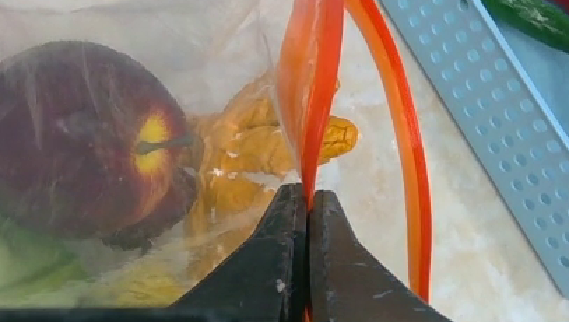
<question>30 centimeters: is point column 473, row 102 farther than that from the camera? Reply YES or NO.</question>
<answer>YES</answer>
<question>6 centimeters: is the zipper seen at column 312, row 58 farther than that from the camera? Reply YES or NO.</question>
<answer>YES</answer>
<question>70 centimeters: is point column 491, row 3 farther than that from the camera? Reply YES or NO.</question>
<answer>NO</answer>
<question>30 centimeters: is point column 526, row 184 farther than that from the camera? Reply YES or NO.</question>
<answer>YES</answer>
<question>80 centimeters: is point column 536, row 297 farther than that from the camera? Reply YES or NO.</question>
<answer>NO</answer>
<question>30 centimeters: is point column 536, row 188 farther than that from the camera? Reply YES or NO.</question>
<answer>YES</answer>
